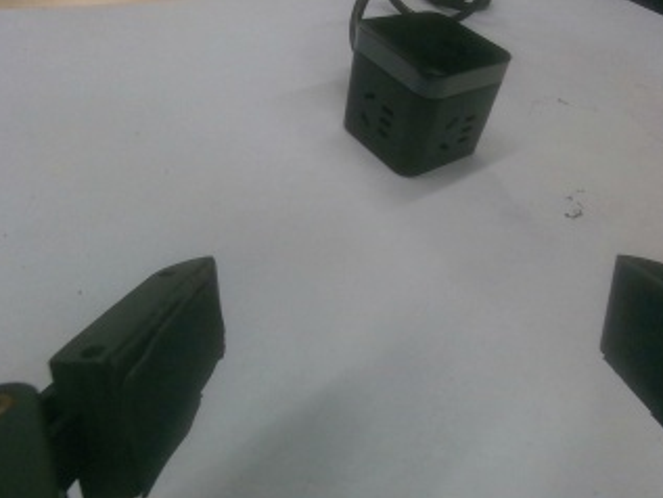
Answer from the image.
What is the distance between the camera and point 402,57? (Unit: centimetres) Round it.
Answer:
Estimated at 20 cm.
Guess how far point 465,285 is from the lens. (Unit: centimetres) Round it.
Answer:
Roughly 19 cm.
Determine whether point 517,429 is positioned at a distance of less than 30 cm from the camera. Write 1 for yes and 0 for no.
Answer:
1
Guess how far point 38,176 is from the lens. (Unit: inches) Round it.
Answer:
Around 8 in.
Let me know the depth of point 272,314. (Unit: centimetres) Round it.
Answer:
Its depth is about 17 cm.
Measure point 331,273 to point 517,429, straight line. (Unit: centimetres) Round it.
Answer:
Somewhere around 9 cm.
